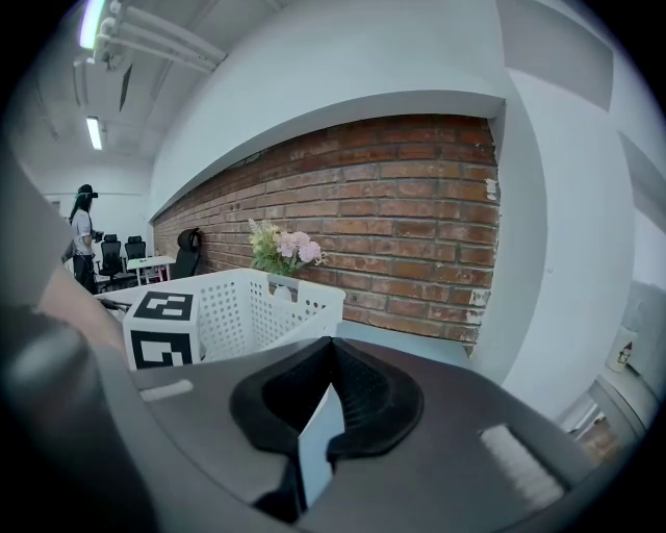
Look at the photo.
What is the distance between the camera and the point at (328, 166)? 49.5 cm
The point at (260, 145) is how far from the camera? 52.2 cm
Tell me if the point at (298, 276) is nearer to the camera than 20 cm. No
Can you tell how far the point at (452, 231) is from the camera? 36.3 cm
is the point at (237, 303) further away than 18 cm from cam Yes
